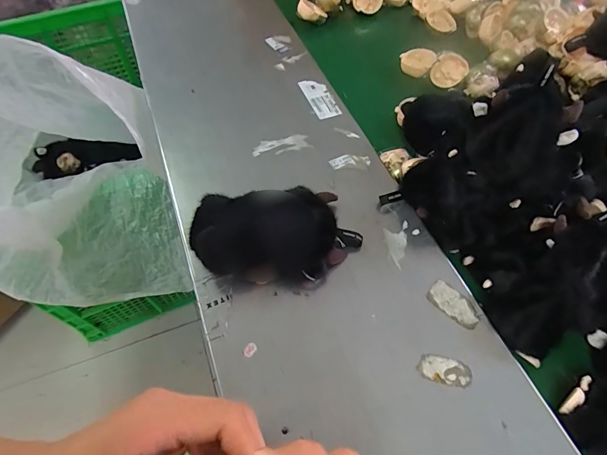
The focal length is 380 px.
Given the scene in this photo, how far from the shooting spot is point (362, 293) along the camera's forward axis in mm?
356

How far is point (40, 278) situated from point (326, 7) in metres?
0.598

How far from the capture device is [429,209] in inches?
15.39

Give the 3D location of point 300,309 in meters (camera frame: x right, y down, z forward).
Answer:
(-0.003, 0.076, 0.351)

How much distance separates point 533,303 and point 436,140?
7.51 inches

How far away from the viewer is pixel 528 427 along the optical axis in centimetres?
29.3

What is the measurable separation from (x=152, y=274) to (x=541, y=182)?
58.8cm

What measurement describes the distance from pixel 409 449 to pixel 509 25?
2.005 feet

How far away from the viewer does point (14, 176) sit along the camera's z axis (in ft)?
1.911

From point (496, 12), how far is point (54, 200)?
74.3 cm

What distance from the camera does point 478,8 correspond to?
0.593 metres

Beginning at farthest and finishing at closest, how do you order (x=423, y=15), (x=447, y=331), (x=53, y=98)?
(x=423, y=15)
(x=53, y=98)
(x=447, y=331)

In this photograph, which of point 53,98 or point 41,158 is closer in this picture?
point 53,98

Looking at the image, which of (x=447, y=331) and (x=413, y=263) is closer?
(x=447, y=331)

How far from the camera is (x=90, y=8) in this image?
0.942m

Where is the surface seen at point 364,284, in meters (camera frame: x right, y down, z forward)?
(0.058, 0.054, 0.362)

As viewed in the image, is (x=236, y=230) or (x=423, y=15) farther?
(x=423, y=15)

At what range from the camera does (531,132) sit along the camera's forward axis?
1.167 feet

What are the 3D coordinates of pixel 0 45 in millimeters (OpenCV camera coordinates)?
(-302, -182, 379)

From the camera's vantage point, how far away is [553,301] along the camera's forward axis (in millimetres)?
315

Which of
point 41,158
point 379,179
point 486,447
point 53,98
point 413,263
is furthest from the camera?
point 41,158

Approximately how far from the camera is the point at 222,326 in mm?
340

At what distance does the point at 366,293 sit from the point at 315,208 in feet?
0.309
